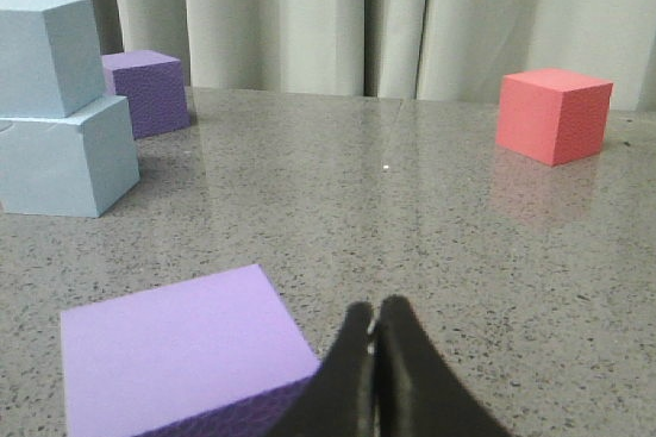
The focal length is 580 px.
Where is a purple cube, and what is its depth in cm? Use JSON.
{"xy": [181, 370], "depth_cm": 15.5}
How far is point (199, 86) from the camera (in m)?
0.665
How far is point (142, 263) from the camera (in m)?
0.316
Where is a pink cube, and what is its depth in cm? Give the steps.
Position in the image: (554, 108)
Edges: (500, 106), (604, 126)
Span in the image = sqrt((604 - 500)^2 + (126 - 106)^2) = 106 px
True span: about 8.4 cm
Depth = focal length * true span / span in the image = 580 * 8.4 / 106 = 46.0 cm
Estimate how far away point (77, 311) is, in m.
0.177
